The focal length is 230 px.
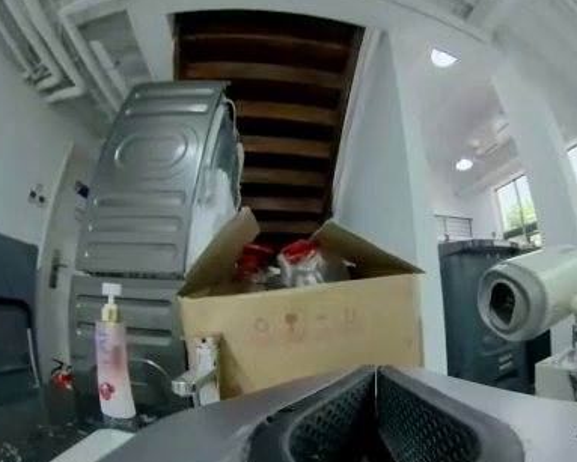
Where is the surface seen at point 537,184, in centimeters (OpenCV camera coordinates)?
(132.8, -31.9, 77.0)

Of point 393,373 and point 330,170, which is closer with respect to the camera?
point 393,373

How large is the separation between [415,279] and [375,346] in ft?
0.596

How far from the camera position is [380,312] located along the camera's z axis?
444 mm

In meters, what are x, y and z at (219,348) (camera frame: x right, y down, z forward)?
(-0.152, 0.231, 0.448)

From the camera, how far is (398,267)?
50.4 centimetres

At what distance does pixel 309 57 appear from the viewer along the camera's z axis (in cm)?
146.4

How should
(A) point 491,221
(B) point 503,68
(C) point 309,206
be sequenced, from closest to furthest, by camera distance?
(B) point 503,68
(C) point 309,206
(A) point 491,221

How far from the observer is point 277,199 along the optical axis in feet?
7.334

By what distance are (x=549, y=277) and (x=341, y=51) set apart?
1816mm

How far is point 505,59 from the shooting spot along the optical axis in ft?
3.057

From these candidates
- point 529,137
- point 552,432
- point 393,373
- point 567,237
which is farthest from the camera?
point 529,137

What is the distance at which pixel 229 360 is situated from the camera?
449 mm

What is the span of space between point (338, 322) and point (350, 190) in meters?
1.504

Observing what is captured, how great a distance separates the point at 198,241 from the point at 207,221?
3.32 inches

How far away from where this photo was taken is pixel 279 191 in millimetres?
2227

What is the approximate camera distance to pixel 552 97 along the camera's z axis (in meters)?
0.993

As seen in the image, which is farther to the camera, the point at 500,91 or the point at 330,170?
the point at 330,170

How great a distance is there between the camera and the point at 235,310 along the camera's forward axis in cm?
46.7

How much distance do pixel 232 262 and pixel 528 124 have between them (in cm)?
175.8

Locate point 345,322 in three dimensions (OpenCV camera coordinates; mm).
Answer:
(111, 193, 443)

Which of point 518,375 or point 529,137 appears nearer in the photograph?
point 518,375

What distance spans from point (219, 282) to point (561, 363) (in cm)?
126.6
